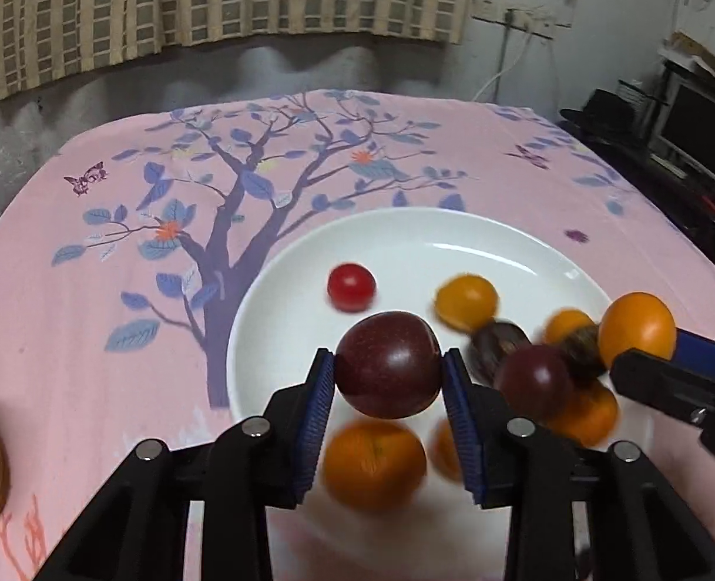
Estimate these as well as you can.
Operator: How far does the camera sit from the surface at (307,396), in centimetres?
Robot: roughly 9.6 cm
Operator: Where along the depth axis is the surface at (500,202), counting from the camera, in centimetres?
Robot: roughly 36.5 cm
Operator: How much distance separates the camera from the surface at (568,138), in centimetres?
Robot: roughly 52.1 cm
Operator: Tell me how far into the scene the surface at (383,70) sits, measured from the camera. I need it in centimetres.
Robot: roughly 92.2 cm
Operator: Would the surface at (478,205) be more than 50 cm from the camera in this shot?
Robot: no
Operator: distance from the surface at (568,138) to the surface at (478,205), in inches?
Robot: roughly 13.6 in
